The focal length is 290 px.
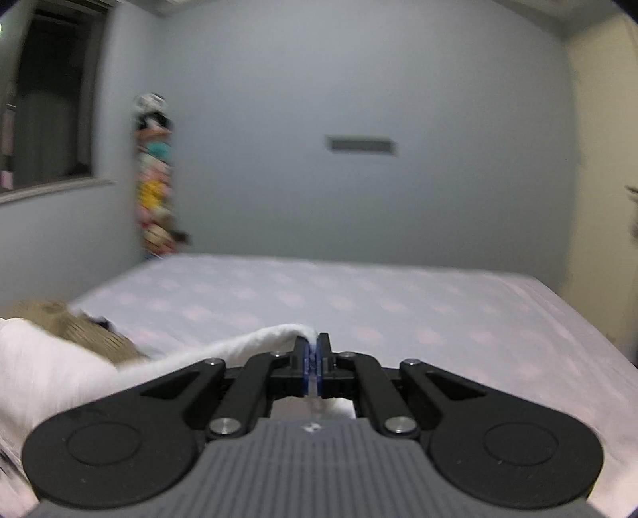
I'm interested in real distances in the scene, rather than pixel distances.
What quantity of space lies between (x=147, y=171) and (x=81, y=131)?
2.185 feet

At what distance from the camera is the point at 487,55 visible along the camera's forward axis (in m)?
1.411

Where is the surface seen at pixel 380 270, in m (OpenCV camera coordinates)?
(0.274, 0.012, 1.205)

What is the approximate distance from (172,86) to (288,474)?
2677 millimetres

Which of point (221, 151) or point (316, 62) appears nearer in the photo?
point (316, 62)

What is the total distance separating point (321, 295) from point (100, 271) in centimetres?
173.9

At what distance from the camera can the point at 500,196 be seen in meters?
1.695

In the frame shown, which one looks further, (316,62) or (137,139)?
(137,139)

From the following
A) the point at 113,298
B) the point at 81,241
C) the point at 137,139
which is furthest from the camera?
the point at 137,139

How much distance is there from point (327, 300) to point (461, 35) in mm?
2058

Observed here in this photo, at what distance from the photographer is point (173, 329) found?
0.704m

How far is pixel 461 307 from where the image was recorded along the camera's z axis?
2.787 feet

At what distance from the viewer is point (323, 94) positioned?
1.773 meters

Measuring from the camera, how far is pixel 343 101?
1763mm

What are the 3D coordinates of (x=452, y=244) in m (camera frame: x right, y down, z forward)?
(0.936, -0.157, 1.851)

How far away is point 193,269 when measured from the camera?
3.817 feet

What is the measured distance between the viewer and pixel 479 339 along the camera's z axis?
66.7 centimetres

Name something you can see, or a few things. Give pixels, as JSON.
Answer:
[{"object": "window", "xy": [48, 100]}, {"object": "white garment", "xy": [255, 343]}]
